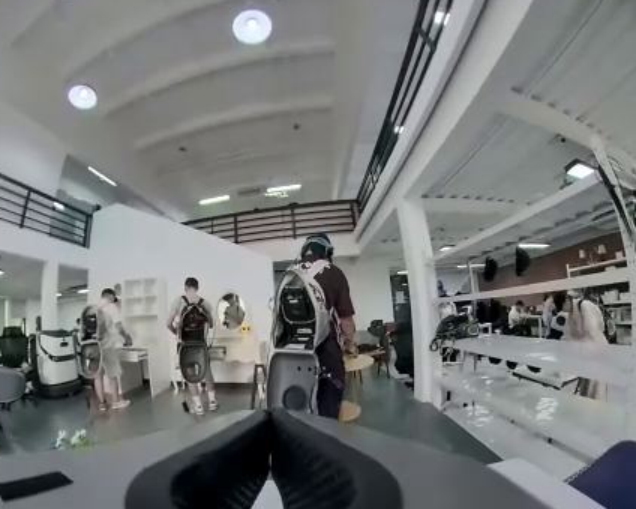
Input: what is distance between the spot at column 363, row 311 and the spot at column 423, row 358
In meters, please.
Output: ~3.251 meters
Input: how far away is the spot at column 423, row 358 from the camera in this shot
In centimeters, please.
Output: ~244.1 centimeters
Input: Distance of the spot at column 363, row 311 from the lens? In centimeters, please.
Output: ~568.1 centimeters
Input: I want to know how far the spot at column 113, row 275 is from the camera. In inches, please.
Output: ~134.0 inches
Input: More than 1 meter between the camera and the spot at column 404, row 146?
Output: yes
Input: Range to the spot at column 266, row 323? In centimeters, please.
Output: ~350.7 centimeters
